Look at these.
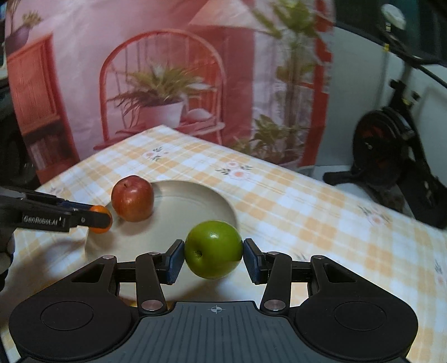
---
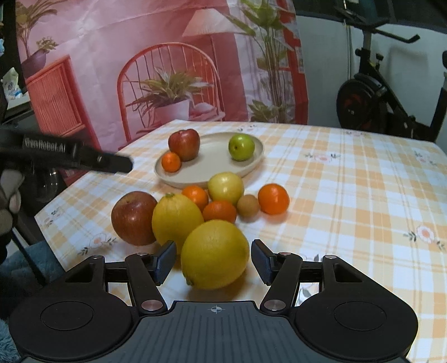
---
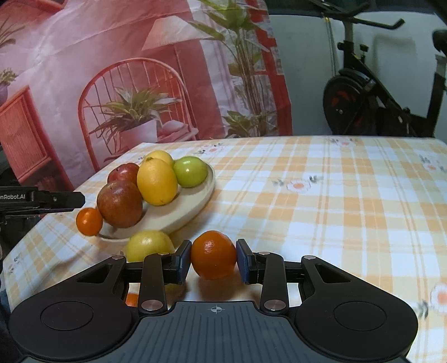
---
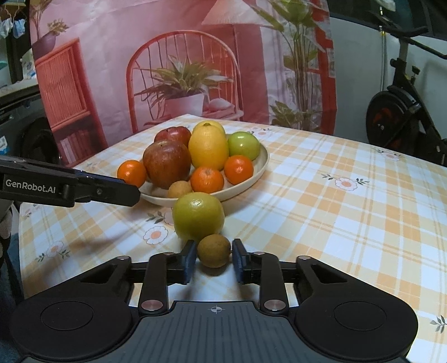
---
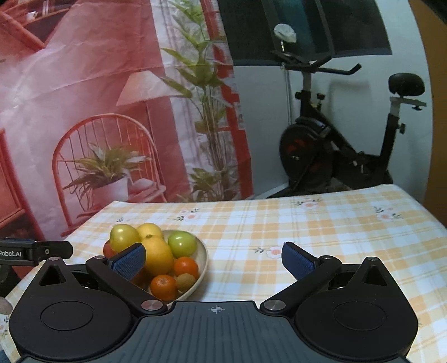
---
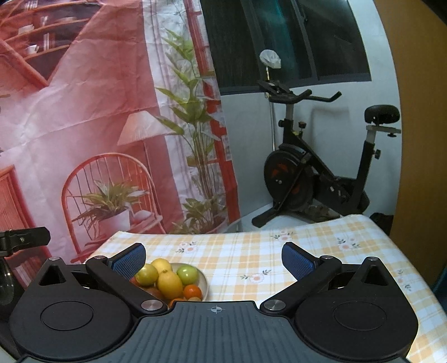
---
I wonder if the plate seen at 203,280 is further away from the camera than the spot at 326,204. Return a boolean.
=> false
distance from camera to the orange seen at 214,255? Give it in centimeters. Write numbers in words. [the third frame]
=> thirteen centimetres
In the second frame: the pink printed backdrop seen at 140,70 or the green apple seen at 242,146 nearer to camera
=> the green apple
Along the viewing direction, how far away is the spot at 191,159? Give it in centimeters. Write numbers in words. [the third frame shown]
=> twenty-nine centimetres
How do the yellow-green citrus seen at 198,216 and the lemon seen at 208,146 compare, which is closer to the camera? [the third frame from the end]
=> the yellow-green citrus
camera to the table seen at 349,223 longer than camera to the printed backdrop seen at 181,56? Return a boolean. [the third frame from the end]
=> false
